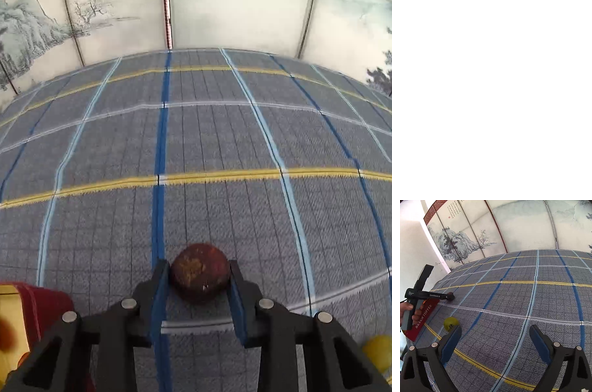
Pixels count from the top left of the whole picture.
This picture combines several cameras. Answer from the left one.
> Is the dark reddish-brown round fruit seen at <199, 272>'s width under 0.9 in?
no
> Tell me which of the grey-blue plaid cloth seen at <211, 138> and the dark reddish-brown round fruit seen at <199, 272> is more distant from the lens.
The grey-blue plaid cloth sits farther back.
